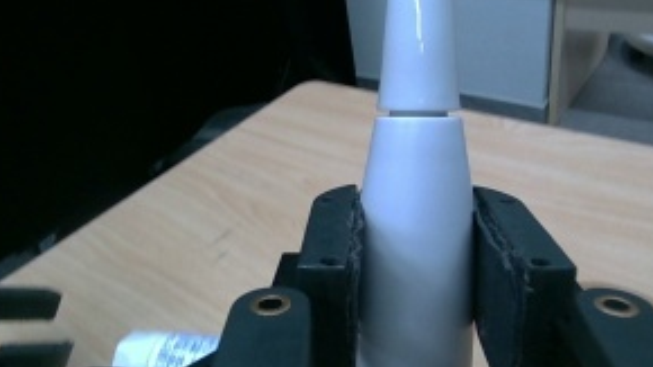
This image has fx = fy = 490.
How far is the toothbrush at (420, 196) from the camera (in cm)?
9.4
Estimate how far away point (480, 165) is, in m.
0.469
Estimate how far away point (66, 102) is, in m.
1.081
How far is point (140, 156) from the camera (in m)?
1.281
